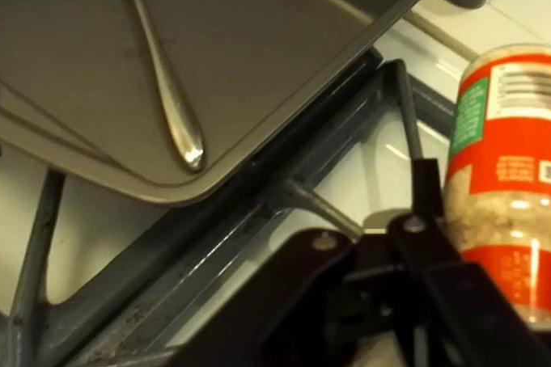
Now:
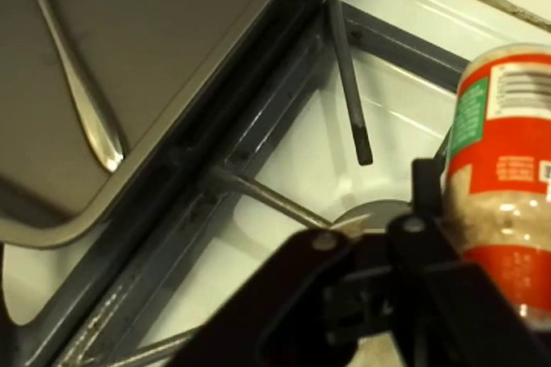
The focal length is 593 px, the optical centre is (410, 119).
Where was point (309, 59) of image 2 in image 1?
[367, 109]
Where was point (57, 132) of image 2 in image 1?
[134, 118]
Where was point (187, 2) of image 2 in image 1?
[269, 33]
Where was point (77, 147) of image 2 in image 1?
[152, 135]
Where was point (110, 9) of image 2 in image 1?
[196, 23]
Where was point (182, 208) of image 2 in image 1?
[237, 217]
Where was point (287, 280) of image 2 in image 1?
on the gripper
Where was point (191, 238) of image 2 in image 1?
[239, 249]
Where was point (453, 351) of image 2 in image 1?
on the gripper
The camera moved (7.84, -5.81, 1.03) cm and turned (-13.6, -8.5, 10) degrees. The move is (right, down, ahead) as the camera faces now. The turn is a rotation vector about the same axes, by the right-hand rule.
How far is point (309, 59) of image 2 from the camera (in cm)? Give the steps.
Match in image 1: (367, 109)
Lens distortion: small
Without the rotation = (367, 109) rotated by (13.6, 8.5, -10) degrees = (441, -34)
Parallax in x = 441 - 309 = 132 px
Pixels from centre = 441 - 410 = 31 px
Depth = (focal length * move right - pixels from centre * move ahead) / parallax = (593 * 7.84 - 31 * 1.03) / 132 = (4649.12 - 31.93) / 132 = 4617.19 / 132 = 35.0 cm
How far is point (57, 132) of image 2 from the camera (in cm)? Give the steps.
Match in image 1: (134, 118)
Lens distortion: small
Without the rotation = (134, 118) rotated by (13.6, 8.5, -10) degrees = (222, 19)
Parallax in x = 222 - 57 = 165 px
Pixels from centre = 222 - 410 = -188 px
Depth = (focal length * move right - pixels from centre * move ahead) / parallax = (593 * 7.84 - (-188) * 1.03) / 165 = (4649.12 - (-193.64)) / 165 = 4842.76 / 165 = 29.4 cm
